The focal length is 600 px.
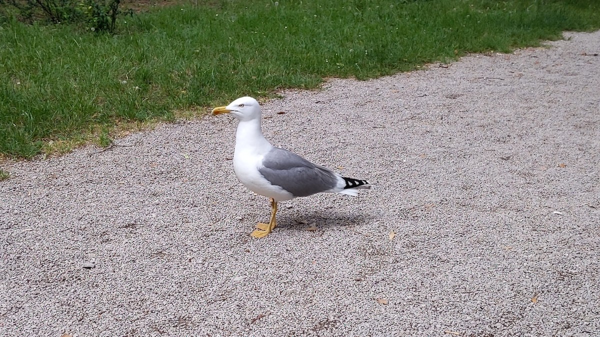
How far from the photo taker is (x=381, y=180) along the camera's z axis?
486 centimetres

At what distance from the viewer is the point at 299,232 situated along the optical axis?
399 cm

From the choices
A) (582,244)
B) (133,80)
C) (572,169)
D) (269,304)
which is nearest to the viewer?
(269,304)

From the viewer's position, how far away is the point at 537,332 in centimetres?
299

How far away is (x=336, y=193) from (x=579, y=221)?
1706 millimetres

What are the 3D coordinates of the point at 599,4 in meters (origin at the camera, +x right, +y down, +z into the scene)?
(7.27, -4.00, 14.56)

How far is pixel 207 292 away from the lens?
329cm

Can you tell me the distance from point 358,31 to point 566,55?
3359mm

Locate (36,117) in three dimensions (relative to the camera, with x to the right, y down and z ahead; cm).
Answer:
(-250, -48, 568)

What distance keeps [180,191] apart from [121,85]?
2.56 m

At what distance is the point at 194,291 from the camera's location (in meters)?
3.31

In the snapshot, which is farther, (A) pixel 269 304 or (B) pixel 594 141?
(B) pixel 594 141

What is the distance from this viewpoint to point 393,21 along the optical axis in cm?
1059

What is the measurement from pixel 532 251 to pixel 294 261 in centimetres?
149

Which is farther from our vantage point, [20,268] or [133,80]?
[133,80]

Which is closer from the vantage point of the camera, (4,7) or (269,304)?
(269,304)

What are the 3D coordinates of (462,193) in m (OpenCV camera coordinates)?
(1.24, 0.20, 4.59)

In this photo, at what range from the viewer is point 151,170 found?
5.03 metres

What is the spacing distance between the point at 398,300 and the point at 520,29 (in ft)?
28.6

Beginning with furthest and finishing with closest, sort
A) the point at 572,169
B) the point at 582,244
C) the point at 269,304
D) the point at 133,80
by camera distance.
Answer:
the point at 133,80 > the point at 572,169 > the point at 582,244 > the point at 269,304

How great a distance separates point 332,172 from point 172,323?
1.53 m

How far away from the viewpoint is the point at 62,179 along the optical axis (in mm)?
4797

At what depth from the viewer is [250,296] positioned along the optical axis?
3.26m
